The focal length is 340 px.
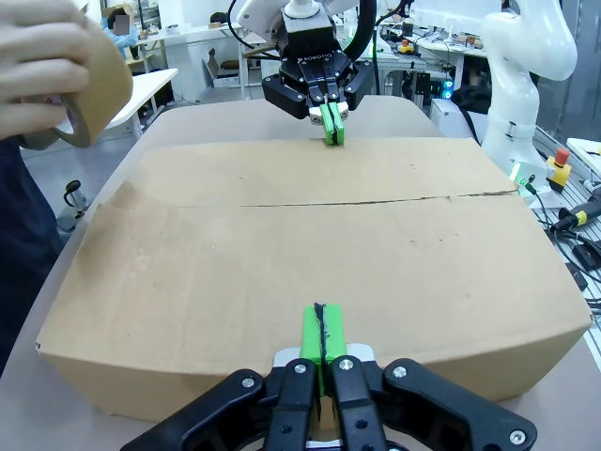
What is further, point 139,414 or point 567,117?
point 567,117

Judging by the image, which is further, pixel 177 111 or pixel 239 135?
pixel 177 111

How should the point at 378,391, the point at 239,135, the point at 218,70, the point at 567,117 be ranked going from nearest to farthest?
the point at 378,391
the point at 239,135
the point at 567,117
the point at 218,70

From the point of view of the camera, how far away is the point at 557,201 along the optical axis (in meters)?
0.64

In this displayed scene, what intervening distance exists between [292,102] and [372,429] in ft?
1.01

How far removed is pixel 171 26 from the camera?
2.65 m

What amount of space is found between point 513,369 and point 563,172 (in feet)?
2.49

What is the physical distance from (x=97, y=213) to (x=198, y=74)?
374.7cm

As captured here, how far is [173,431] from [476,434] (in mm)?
86

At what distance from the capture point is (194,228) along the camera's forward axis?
0.752 ft

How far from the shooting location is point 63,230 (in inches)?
46.78

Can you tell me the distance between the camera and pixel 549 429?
0.18 metres

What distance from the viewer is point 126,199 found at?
26.4 cm

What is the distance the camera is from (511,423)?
0.238 feet

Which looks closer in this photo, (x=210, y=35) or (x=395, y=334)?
(x=395, y=334)

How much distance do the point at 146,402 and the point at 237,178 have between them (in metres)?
0.18

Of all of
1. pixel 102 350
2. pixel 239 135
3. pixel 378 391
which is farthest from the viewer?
pixel 239 135

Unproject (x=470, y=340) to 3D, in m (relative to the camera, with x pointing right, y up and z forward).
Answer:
(0.088, -0.057, 0.153)

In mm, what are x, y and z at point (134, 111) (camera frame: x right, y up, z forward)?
(-470, 339, 857)

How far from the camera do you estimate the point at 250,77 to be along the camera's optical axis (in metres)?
3.98

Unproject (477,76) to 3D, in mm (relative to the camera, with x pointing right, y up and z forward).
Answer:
(1244, 1065, 1972)

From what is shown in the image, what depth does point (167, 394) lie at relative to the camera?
16.9cm

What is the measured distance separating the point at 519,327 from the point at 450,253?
0.07 meters
